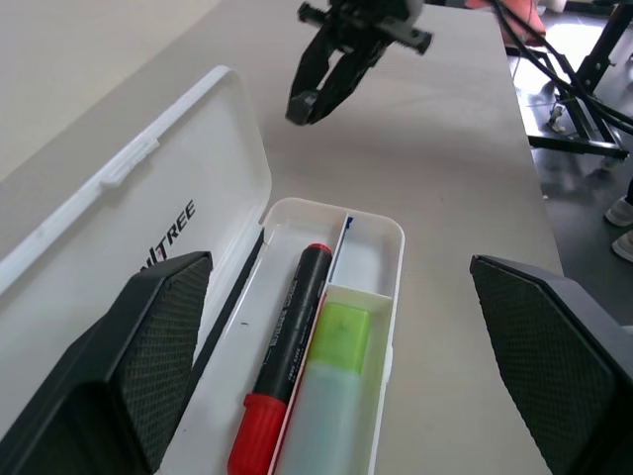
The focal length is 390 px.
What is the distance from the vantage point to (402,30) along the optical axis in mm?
246

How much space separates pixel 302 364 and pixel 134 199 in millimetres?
107

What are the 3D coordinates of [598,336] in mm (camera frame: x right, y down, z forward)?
(45, 15, 61)

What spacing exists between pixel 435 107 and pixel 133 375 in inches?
15.51

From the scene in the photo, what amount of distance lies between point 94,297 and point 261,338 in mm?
90

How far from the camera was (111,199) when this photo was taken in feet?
0.421

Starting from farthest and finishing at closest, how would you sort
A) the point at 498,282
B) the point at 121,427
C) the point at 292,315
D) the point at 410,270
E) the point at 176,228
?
1. the point at 410,270
2. the point at 292,315
3. the point at 176,228
4. the point at 498,282
5. the point at 121,427

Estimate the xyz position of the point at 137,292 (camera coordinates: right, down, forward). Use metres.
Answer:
(-0.033, 0.010, 0.072)

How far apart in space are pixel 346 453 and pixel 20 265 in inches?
5.40

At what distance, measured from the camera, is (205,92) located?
0.164 meters

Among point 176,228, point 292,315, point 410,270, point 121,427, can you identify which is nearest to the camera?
point 121,427

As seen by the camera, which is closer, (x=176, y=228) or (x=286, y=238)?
(x=176, y=228)

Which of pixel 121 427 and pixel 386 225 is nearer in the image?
pixel 121 427

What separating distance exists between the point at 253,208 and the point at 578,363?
18.2 centimetres

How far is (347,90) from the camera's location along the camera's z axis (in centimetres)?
27.8

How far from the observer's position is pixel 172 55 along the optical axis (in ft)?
1.537

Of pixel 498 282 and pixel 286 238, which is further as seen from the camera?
pixel 286 238

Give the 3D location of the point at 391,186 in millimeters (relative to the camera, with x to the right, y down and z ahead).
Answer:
(58, -40, 298)

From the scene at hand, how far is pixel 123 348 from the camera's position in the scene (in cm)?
6.0

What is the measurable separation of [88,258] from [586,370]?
130mm

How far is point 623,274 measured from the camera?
1.036 metres

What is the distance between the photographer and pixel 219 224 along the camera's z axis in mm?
191

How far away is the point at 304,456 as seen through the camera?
15.9 centimetres
